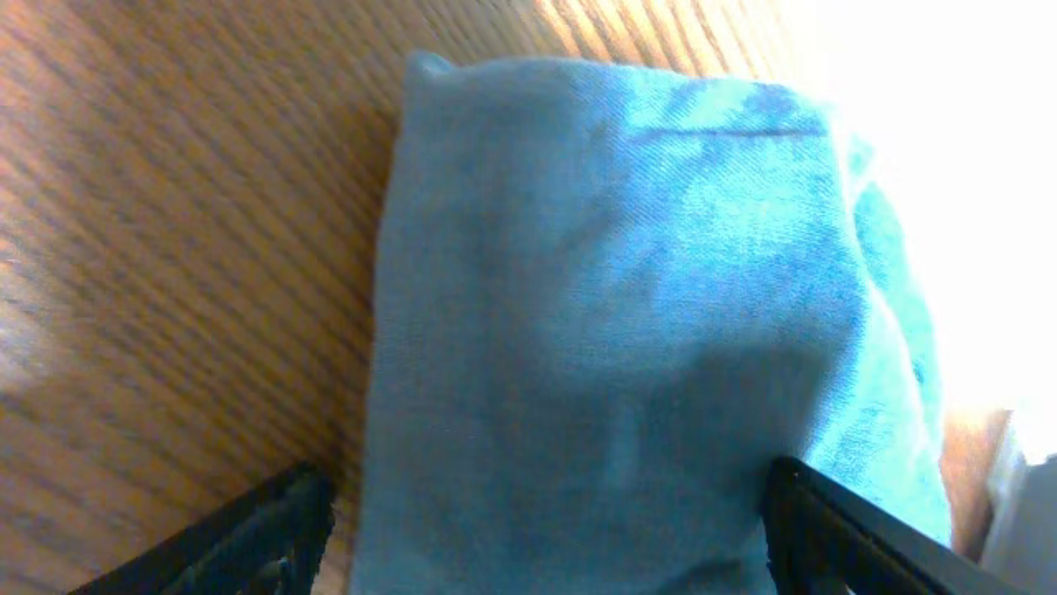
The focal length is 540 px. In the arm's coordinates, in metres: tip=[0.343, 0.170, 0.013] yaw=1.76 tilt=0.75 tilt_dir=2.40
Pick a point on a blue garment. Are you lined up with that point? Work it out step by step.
Blue garment: pixel (651, 313)
Going straight down, the gripper lands at: (527, 487)
Error right in the image: about 0.015 m
Error up in the image: about 0.032 m
Image right, in the arm's axes = (cos(yaw), sin(yaw)) = (cos(1.76), sin(1.76)) = (-0.188, 0.982)
Image up, in the arm's axes = (-sin(yaw), cos(yaw)) = (-0.982, -0.188)
Move = error right * image right + error up * image up = 0.015 * (-0.188, 0.982) + 0.032 * (-0.982, -0.188) = (-0.034, 0.009) m
Goal = tip + move = (0.343, 0.170) + (-0.034, 0.009) = (0.309, 0.179) m
Length of the move = sqrt((-0.034)^2 + 0.009^2) = 0.035 m
Lined up (within 0.02 m)? 0.035 >= 0.02, so no
